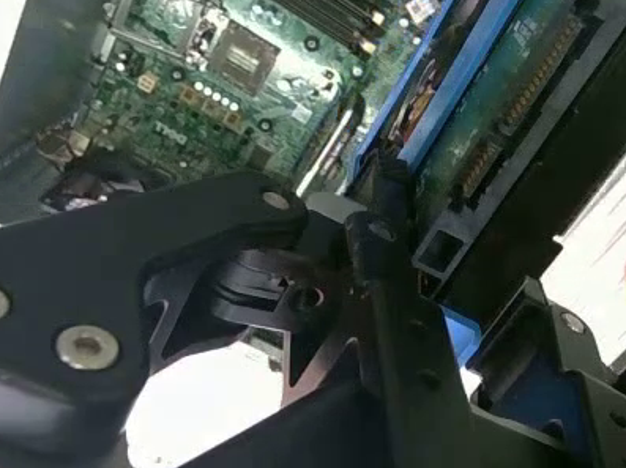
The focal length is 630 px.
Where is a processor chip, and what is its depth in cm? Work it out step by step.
Pixel: (243, 57)
Edge pixels: (218, 44), (268, 74)
Size in pixels = sqrt((268 - 218)^2 + (74 - 44)^2) = 58 px
Actual size: about 4.2 cm
Depth = focal length * actual size / size in pixels = 630 * 4.2 / 58 = 45.6 cm
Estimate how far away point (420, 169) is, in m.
0.15
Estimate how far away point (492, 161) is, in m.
0.12
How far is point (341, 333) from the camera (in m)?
0.10
